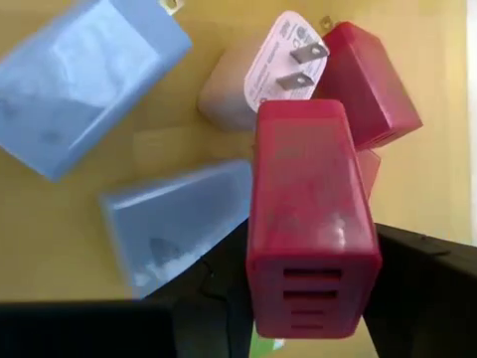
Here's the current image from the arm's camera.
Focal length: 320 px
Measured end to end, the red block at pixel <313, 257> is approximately 6.5 centimetres.
